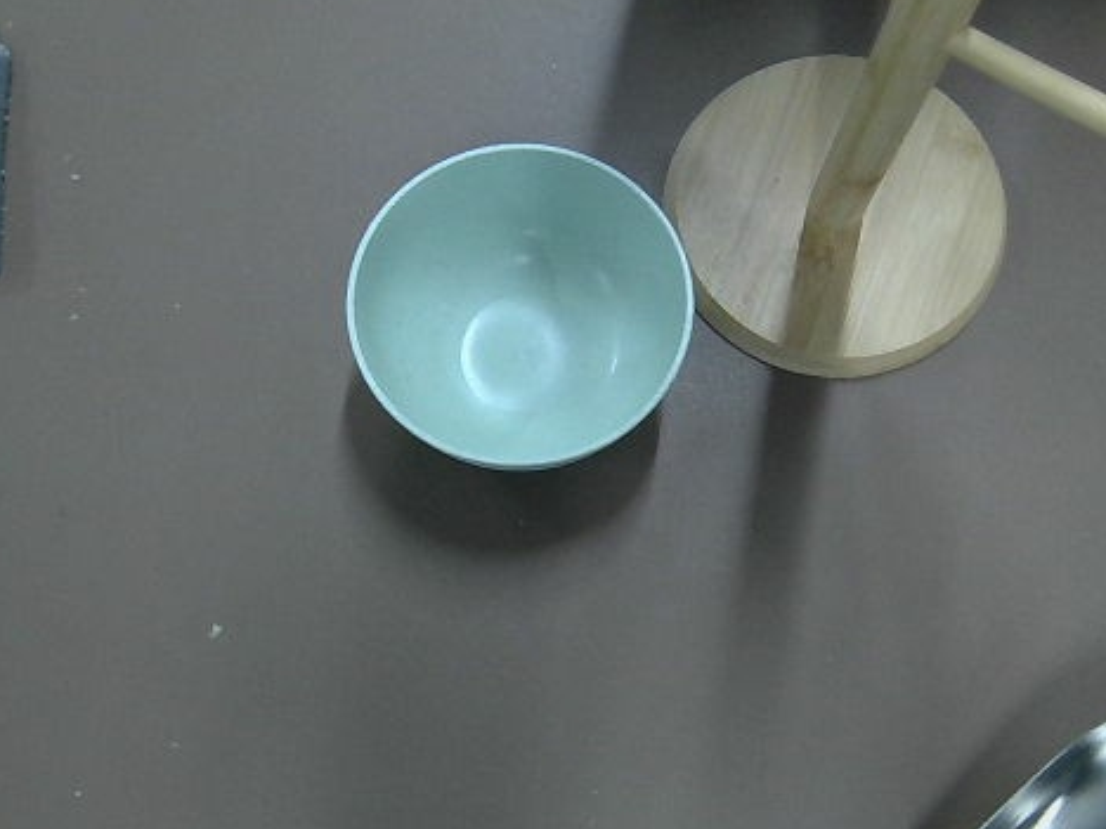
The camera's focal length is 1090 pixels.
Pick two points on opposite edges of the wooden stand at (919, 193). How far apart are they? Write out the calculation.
True size ≈ 13.0 cm
Opposite edges: (813, 60), (991, 284)
Apparent size = sqrt((991 - 813)^2 + (284 - 60)^2) = 286 px
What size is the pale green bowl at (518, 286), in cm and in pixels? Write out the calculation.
True size ≈ 13.3 cm
Opposite edges: (348, 307), (691, 307)
Apparent size = 691 - 348 = 343 px
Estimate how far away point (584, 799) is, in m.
0.438
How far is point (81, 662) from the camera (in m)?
0.452
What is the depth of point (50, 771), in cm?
44.3
